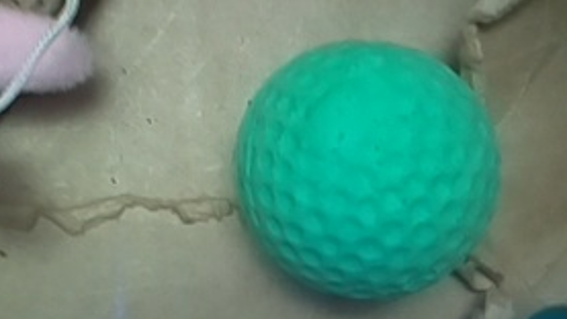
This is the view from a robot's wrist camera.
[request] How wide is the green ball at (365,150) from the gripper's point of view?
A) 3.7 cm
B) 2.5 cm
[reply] A
